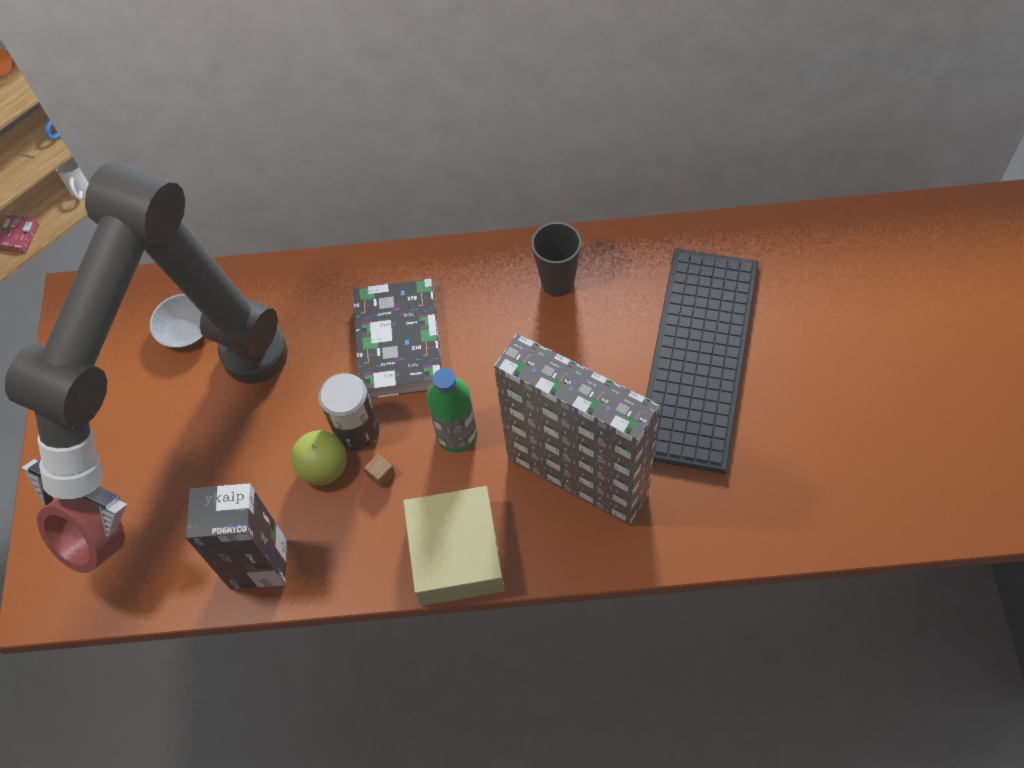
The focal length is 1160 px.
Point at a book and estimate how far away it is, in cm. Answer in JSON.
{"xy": [397, 337], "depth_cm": 172.4}
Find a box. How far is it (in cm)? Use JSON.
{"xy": [576, 428], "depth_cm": 142.5}
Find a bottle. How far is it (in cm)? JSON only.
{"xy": [451, 412], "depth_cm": 155.7}
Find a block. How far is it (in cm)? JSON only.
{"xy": [379, 470], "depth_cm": 162.7}
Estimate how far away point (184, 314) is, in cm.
179.8
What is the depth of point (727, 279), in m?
1.758
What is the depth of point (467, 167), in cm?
215.4
